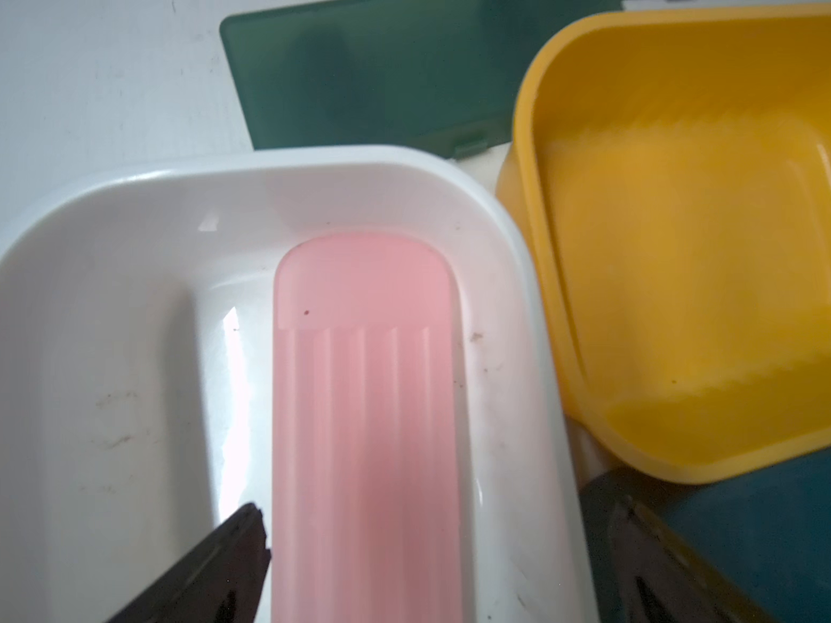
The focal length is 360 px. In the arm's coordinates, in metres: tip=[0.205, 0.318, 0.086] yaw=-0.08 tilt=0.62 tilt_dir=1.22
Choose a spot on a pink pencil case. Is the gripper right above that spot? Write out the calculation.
Pink pencil case: at (367, 443)
Spot straight below the gripper: (413, 466)
Gap right in the image ≈ -0.020 m
Gap up in the image ≈ 0.008 m
Image right, in the arm's axes = (cos(yaw), sin(yaw)) = (cos(-0.08), sin(-0.08)) = (0.997, -0.080)
Image up, in the arm's axes = (-sin(yaw), cos(yaw)) = (0.080, 0.997)
Move = gap right × image right + gap up × image up = -0.020 × (0.997, -0.080) + 0.008 × (0.080, 0.997) = (-0.019, 0.010) m
New position = tip + move = (0.205, 0.318) + (-0.019, 0.010) = (0.186, 0.328) m
Length of the move = √((-0.019)² + 0.010²) = 0.021 m
Lined up (within 0.02 m)? 0.021 ≥ 0.02, so no
